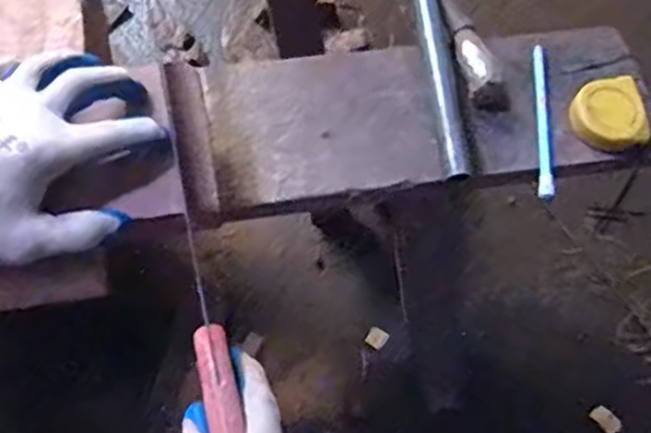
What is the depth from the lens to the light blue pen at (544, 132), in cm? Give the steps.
Edge pixels: (540, 45), (547, 202)
Physical span parallel to the image plane ≈ 12.6 cm
Span in pixels = √((547 − 540)² + (202 − 45)²) = 157 px
Focal length ≈ 730 px
Depth = focal length × physical span / span in pixels = 730 × 12.6 / 157 = 58.6 cm
